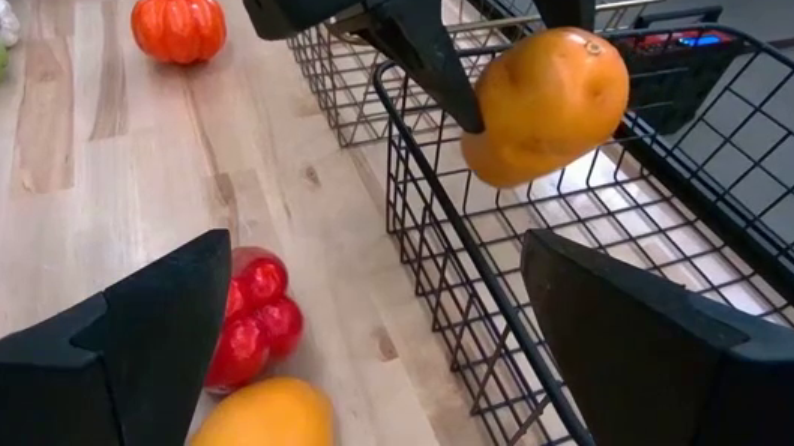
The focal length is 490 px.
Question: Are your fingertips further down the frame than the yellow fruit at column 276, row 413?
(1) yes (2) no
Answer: (2) no

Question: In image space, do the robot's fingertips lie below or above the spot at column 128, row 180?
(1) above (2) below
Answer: (2) below

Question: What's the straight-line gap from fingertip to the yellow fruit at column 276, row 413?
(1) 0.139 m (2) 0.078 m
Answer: (1) 0.139 m

